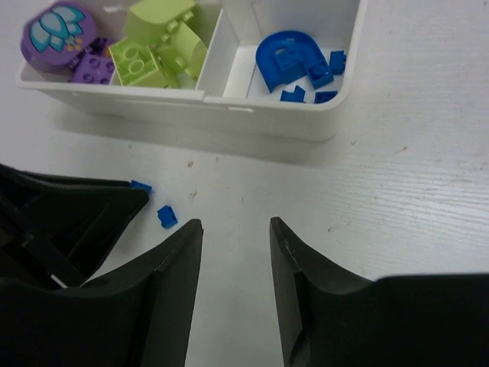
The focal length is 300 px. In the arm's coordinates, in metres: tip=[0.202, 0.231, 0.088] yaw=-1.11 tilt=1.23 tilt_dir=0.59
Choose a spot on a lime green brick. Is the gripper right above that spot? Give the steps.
Lime green brick: at (140, 68)
Going straight down, the gripper lands at: (274, 243)
Error right in the picture ≈ -0.089 m
Error up in the picture ≈ 0.137 m
Picture right, in the arm's axes = (cos(yaw), sin(yaw)) = (cos(-1.11), sin(-1.11)) = (0.445, -0.896)
Picture up, in the arm's axes = (-sin(yaw), cos(yaw)) = (0.896, 0.445)
Move = error right * picture right + error up * picture up = -0.089 * (0.445, -0.896) + 0.137 * (0.896, 0.445) = (0.083, 0.141) m
Goal = tip + move = (0.202, 0.231) + (0.083, 0.141) = (0.285, 0.372) m
Length of the move = sqrt(0.083^2 + 0.141^2) = 0.164 m
Lined up (within 0.02 m)? 0.164 >= 0.02, so no
